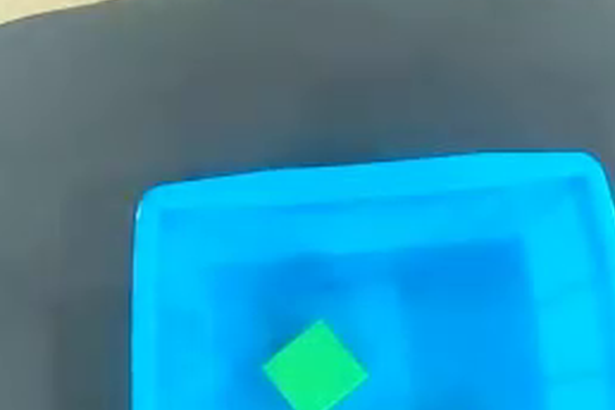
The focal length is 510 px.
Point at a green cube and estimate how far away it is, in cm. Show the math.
Position in the image: (315, 370)
Opposite edges: (283, 397), (344, 347)
Apparent size = sqrt((344 - 283)^2 + (397 - 347)^2) = 79 px
Physical size ≈ 2.9 cm
Depth = focal length * physical size / apparent size = 510 * 2.9 / 79 = 18.7 cm
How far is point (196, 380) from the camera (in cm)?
19.6
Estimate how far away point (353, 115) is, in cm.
25.2
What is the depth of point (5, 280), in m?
0.25
